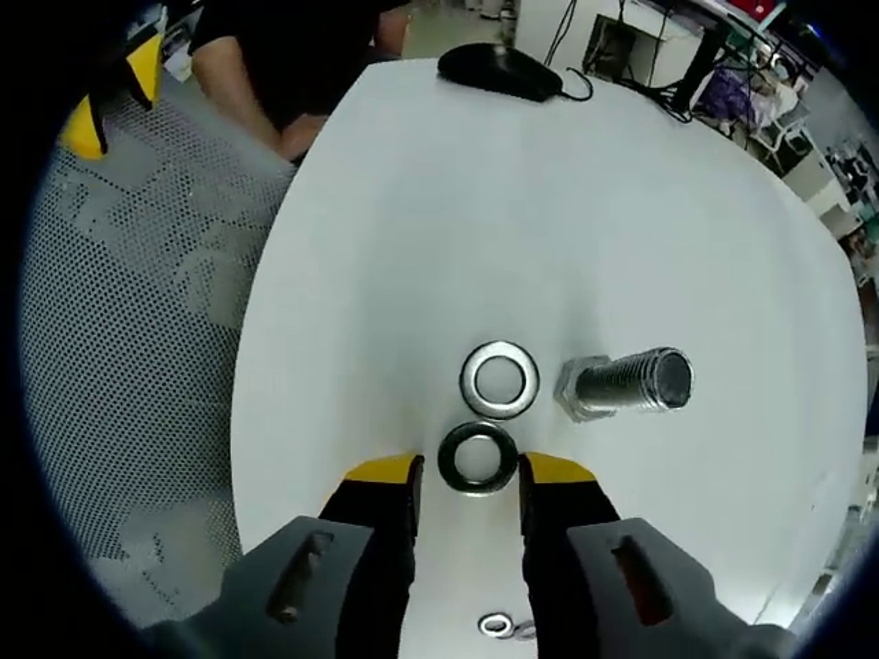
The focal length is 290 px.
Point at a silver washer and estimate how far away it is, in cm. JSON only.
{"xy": [499, 349], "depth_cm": 13.6}
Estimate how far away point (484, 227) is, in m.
0.15
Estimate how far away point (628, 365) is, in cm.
7.8
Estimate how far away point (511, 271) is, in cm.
14.6
